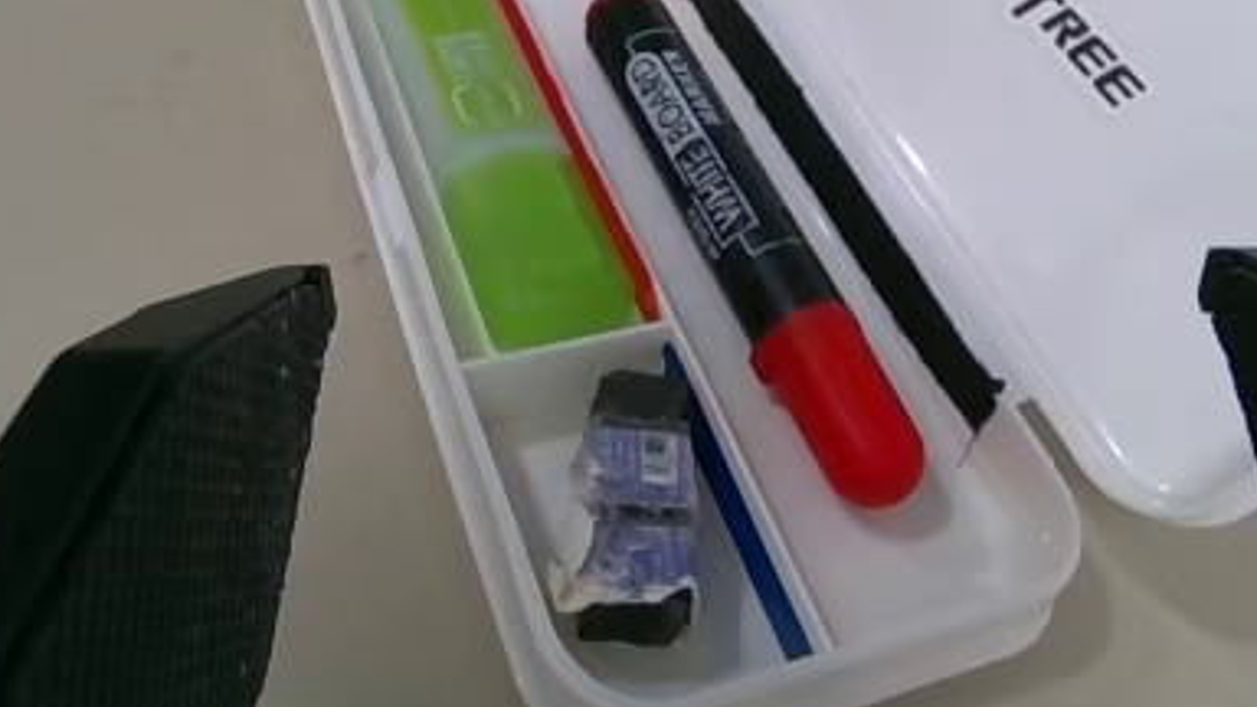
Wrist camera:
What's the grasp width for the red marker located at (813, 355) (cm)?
1.8 cm
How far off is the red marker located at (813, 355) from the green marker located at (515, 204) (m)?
0.063 m
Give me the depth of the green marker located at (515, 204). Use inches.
9.6 in
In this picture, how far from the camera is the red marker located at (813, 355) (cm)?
22.7 cm
